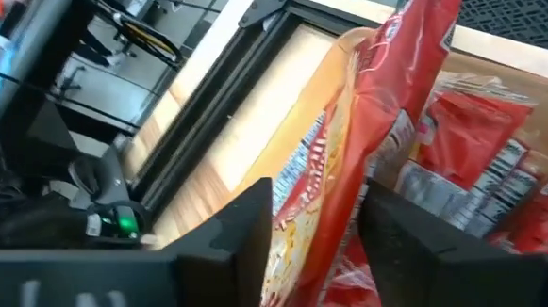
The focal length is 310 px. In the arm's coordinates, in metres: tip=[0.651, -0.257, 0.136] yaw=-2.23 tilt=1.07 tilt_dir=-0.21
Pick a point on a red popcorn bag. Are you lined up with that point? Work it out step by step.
Red popcorn bag: pixel (363, 129)
Spot straight below the gripper: (410, 240)
Offset right in the image: about 0.026 m, after correcting for the viewing angle (in raw pixels, the point is left of the landing spot)
Offset up in the image: about 0.010 m
Image right, in the arm's axes = (cos(yaw), sin(yaw)) = (cos(-2.23), sin(-2.23)) = (-0.612, -0.790)
Image up, in the arm's axes = (-sin(yaw), cos(yaw)) = (0.790, -0.612)
Move = offset right * image right + offset up * image up = 0.026 * (-0.612, -0.790) + 0.010 * (0.790, -0.612) = (-0.008, -0.027) m
Target = tip + move = (0.651, -0.257) + (-0.008, -0.027) = (0.643, -0.284) m
Length of the move = sqrt((-0.008)^2 + (-0.027)^2) = 0.028 m
Lined up (within 0.02 m)? 0.028 >= 0.02, so no
